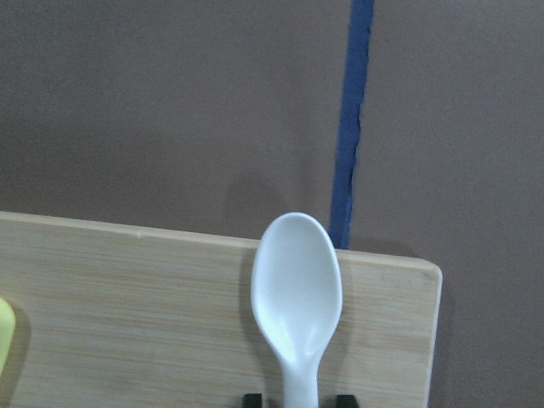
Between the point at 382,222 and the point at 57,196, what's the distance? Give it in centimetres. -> 13.9 centimetres
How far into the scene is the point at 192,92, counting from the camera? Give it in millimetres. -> 169 millimetres
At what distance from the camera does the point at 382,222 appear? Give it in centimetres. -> 16.7 centimetres
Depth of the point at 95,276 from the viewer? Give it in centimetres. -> 15.3 centimetres
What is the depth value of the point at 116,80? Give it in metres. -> 0.169 metres
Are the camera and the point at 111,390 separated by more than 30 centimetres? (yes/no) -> No
